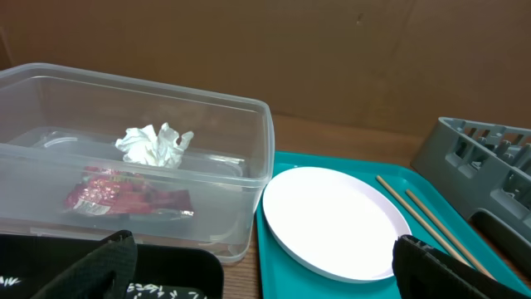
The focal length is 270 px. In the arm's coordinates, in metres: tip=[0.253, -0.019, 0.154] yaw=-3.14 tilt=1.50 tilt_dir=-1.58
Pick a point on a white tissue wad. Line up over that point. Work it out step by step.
White tissue wad: pixel (152, 149)
Spot straight below the gripper: below the image
Offset right in the image ~ -0.119 m
Offset up in the image ~ 0.218 m
Image right, in the arm's axes = (cos(yaw), sin(yaw)) = (cos(-3.14), sin(-3.14)) = (-1.000, -0.002)
Image up, in the arm's axes = (-sin(yaw), cos(yaw)) = (0.002, -1.000)
Move = offset right * image right + offset up * image up = -0.119 * (-1.000, -0.002) + 0.218 * (0.002, -1.000) = (0.119, -0.218) m
Target = tip + move = (0.253, -0.019) + (0.119, -0.218) = (0.372, -0.237) m
Length of the move = sqrt(0.119**2 + (-0.218)**2) = 0.248 m
Already lined up (within 0.02 m)? 0.248 >= 0.02, so no
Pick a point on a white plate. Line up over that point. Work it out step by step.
White plate: pixel (338, 224)
Spot straight below the gripper: below the image
Offset right in the image ~ 0.123 m
Offset up in the image ~ 0.182 m
Image right, in the arm's axes = (cos(yaw), sin(yaw)) = (cos(-3.14), sin(-3.14)) = (-1.000, -0.002)
Image up, in the arm's axes = (-sin(yaw), cos(yaw)) = (0.002, -1.000)
Move = offset right * image right + offset up * image up = 0.123 * (-1.000, -0.002) + 0.182 * (0.002, -1.000) = (-0.123, -0.182) m
Target = tip + move = (0.253, -0.019) + (-0.123, -0.182) = (0.130, -0.201) m
Length of the move = sqrt((-0.123)**2 + (-0.182)**2) = 0.220 m
Already lined up (within 0.02 m)? 0.220 >= 0.02, so no
